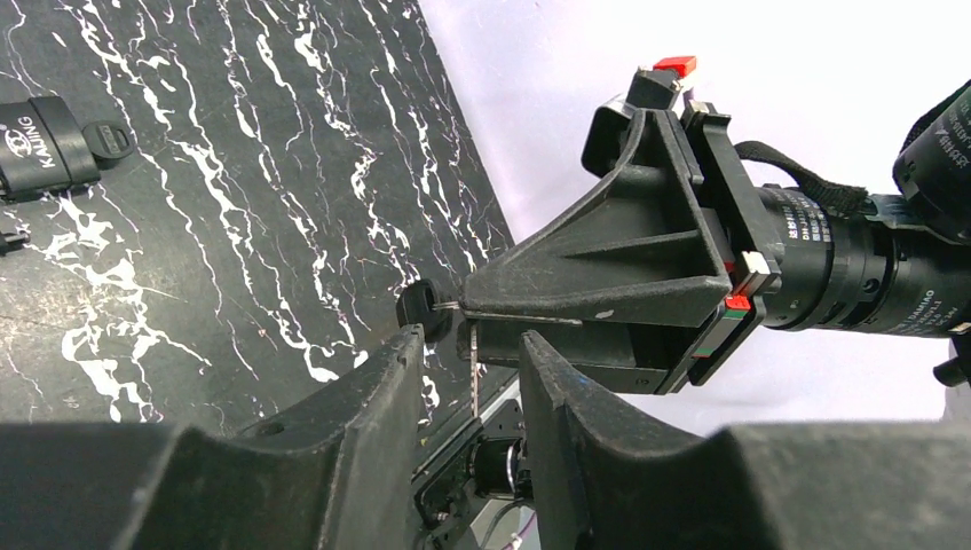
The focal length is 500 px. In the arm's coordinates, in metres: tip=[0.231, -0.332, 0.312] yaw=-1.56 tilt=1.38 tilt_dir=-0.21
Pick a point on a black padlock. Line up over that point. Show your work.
Black padlock: pixel (423, 297)
Spot straight below the gripper: (132, 418)
Offset right in the image ≈ 0.010 m
Offset up in the image ≈ 0.024 m
Image right, in the arm's axes = (cos(yaw), sin(yaw)) = (cos(-1.56), sin(-1.56)) = (0.011, -1.000)
Image up, in the arm's axes = (-sin(yaw), cos(yaw)) = (1.000, 0.011)
Move = offset right · image right + offset up · image up = 0.010 · (0.011, -1.000) + 0.024 · (1.000, 0.011) = (0.024, -0.010) m
Goal = tip + move = (0.231, -0.332) + (0.024, -0.010) = (0.255, -0.342) m
Distance to move = √(0.024² + (-0.010)²) = 0.026 m
Already lined up (within 0.02 m)? 0.026 ≥ 0.02, so no
